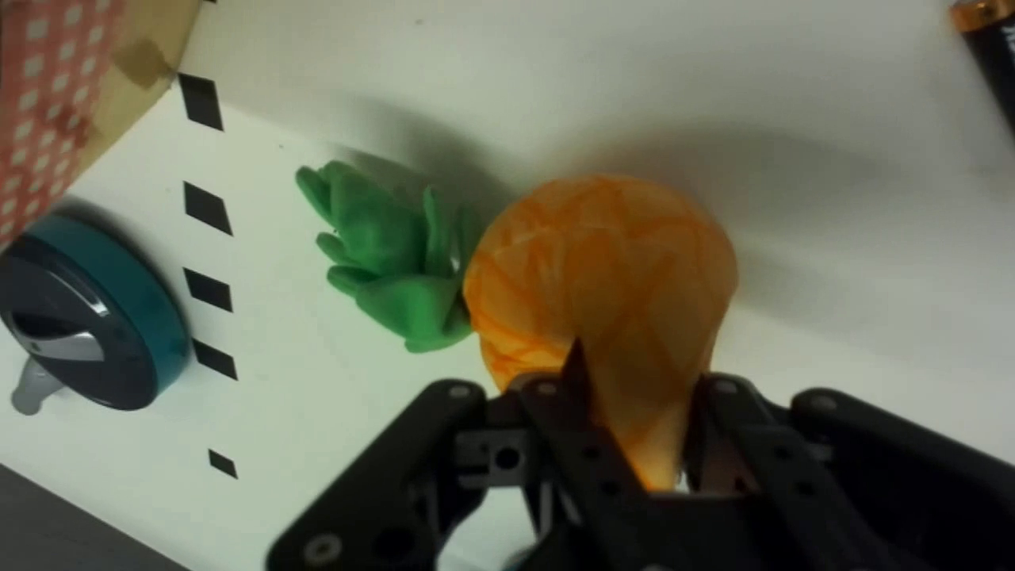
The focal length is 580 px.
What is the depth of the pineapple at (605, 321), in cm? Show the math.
Real size ≈ 6.7 cm
Endpoints: (465, 277), (711, 355)
Size in pixels = √((711 - 465)² + (355 - 277)²) = 258 px
Distance from the camera = focal length × real size / size in pixels = 580 × 6.7 / 258 = 15.1 cm
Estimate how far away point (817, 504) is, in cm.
8.4
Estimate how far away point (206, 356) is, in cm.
32.7
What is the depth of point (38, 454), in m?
0.488
